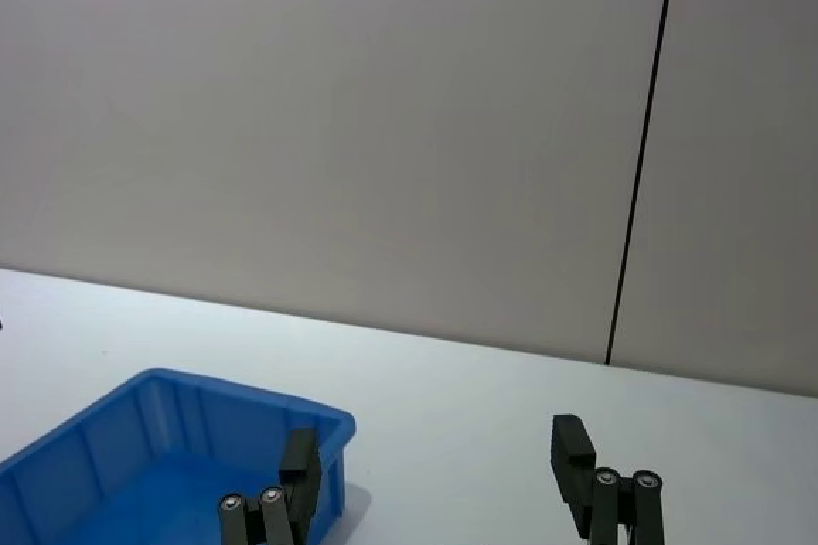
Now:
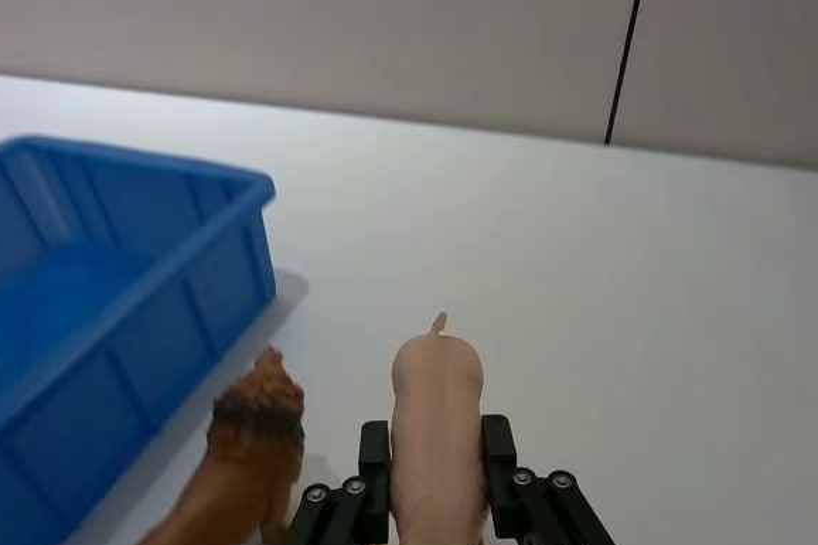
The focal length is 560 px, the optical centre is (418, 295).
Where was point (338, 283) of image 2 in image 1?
[396, 496]
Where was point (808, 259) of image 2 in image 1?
[785, 480]
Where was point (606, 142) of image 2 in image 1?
[607, 361]
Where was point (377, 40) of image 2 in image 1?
[418, 276]
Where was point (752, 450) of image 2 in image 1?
out of view
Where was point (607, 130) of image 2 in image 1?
[607, 349]
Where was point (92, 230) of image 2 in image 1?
[192, 443]
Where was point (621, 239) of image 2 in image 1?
[628, 458]
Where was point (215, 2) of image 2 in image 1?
[288, 241]
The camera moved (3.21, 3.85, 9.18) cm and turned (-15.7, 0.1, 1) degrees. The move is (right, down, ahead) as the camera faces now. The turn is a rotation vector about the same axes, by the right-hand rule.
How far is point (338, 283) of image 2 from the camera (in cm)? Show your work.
Same point in image 1: (396, 496)
Lens distortion: small
Corrected for the turn = (396, 496) rotated by (15.7, -0.1, -1) degrees = (398, 335)
Disparity in x = 398 - 338 = 60 px
Pixels from centre = 398 - 418 = -20 px
Depth = (focal length * move right - pixels from centre * move ahead) / disparity = (560 * 3.21 - (-20) * 9.18) / 60 = (1797.6 - (-183.6)) / 60 = 1981.2 / 60 = 33.0 cm
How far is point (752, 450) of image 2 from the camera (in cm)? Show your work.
Same point in image 1: out of view, so can't triangulate
Estimated depth ~ 23.9 cm
